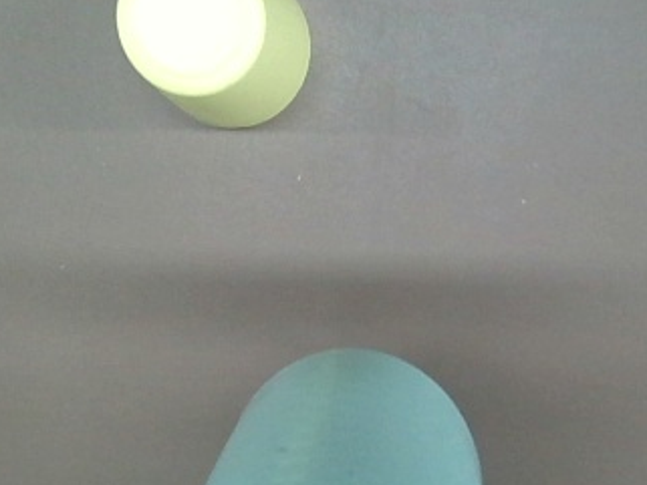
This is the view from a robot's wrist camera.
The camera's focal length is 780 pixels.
distance the point at x=162, y=194 and the point at x=504, y=431
In meters, please.
0.210 metres
the point at x=529, y=288 or the point at x=293, y=367 nearer to camera
the point at x=293, y=367
Give me the depth of the point at x=180, y=196. In meters, please.
0.392 metres
Report the point-to-point distance between the point at x=529, y=288 and the point at x=79, y=23. In meters, please.
0.251 metres
